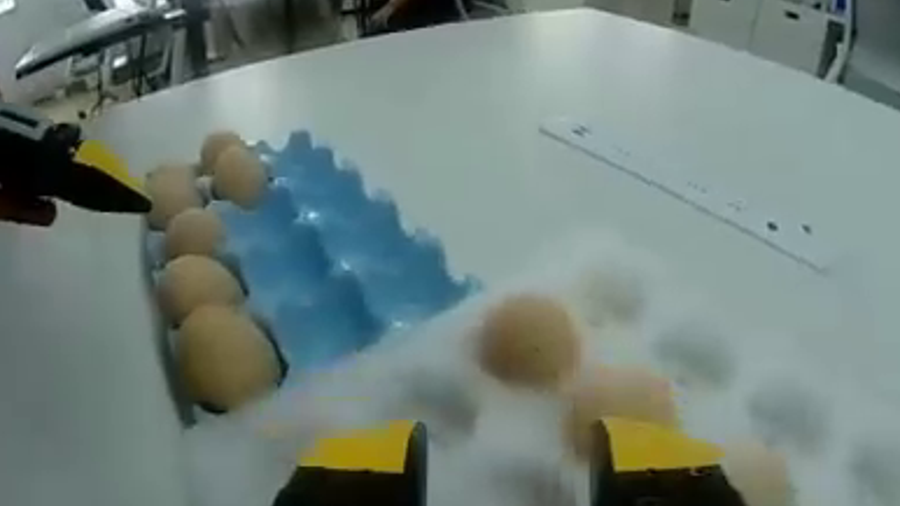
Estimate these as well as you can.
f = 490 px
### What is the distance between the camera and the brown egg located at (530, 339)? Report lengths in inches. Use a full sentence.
In camera coordinates, the brown egg located at (530, 339) has a depth of 7.3 inches.

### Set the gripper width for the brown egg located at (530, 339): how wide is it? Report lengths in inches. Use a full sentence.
The brown egg located at (530, 339) has a width of 1.6 inches.

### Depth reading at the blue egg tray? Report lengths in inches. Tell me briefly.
The depth at the blue egg tray is 9.0 inches.

